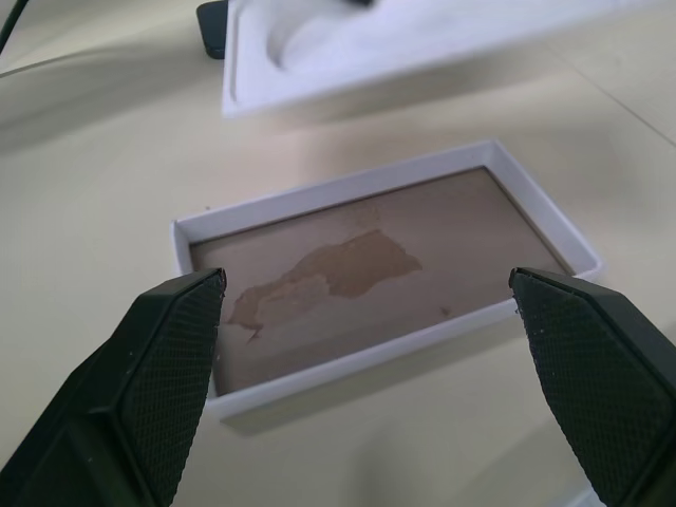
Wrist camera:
Q: Check which of the surface at x=562, y=295 and the tray located at x=371, y=263 is farther from the camera.
A: the surface at x=562, y=295
B: the tray located at x=371, y=263
A: B
Q: How do the surface at x=371, y=172 and the surface at x=108, y=348 compare, which is closer to the camera?
A: the surface at x=108, y=348
B: the surface at x=371, y=172
A: A
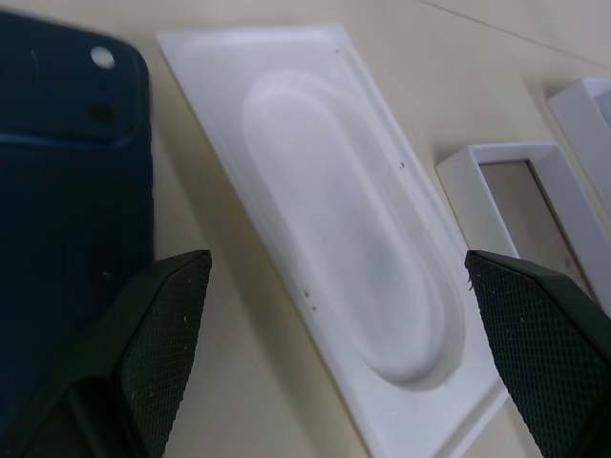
Q: Check which of the surface at x=159, y=422 and the surface at x=261, y=342 is farther from the camera.
A: the surface at x=261, y=342
B: the surface at x=159, y=422
A: A
Q: How do the surface at x=281, y=340 and the surface at x=436, y=352 compare, which is closer to the camera?
A: the surface at x=281, y=340
B: the surface at x=436, y=352
A: A
